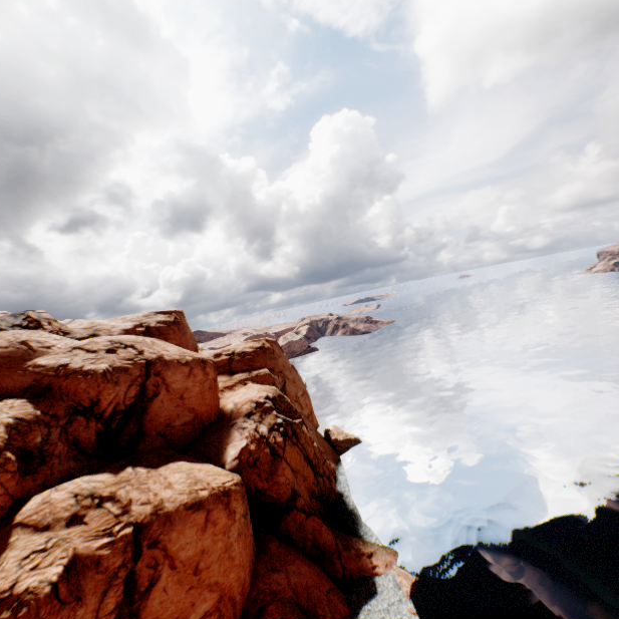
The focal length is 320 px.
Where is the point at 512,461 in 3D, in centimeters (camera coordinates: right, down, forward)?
(2562, 1945, 4087)

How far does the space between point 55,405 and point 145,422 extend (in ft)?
25.9

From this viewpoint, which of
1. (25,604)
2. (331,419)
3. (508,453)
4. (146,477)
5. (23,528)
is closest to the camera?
(25,604)

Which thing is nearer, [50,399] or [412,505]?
[50,399]

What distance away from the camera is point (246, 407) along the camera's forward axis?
119 ft

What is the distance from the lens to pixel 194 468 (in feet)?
84.9

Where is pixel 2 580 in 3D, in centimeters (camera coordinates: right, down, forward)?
(-1511, 1337, 1553)

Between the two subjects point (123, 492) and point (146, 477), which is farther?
point (146, 477)

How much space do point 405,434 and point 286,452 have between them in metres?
27.4

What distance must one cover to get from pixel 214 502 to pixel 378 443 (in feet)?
114

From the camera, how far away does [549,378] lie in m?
62.0

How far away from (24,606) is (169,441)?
17.3 metres

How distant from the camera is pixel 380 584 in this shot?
1099 inches

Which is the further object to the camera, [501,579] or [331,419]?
[331,419]

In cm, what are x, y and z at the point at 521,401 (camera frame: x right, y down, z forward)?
(3632, 1606, 5555)

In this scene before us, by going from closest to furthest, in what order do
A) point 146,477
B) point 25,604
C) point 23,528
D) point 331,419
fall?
point 25,604 < point 23,528 < point 146,477 < point 331,419

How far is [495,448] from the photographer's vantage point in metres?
44.2

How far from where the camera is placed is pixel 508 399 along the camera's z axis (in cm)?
5725

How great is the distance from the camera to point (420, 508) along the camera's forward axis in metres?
36.5

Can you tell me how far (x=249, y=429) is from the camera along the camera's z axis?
32.9 metres

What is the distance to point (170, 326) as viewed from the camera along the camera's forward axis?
1658 inches

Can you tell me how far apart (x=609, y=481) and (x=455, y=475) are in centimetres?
1508

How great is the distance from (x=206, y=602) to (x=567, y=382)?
65.8 metres
